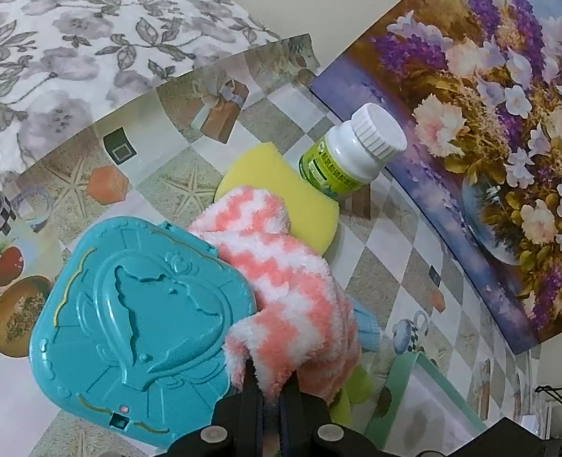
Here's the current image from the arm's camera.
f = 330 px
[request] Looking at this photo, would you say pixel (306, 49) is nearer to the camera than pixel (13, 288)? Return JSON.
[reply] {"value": false}
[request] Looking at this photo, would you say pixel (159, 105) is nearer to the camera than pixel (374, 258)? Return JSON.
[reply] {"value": true}
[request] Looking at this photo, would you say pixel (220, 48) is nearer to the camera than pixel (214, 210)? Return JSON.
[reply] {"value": false}
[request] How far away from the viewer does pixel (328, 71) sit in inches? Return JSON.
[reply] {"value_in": 15.9}
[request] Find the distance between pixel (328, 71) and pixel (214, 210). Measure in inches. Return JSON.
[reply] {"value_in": 12.3}
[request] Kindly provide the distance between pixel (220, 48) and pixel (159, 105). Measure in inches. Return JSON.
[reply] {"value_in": 6.7}
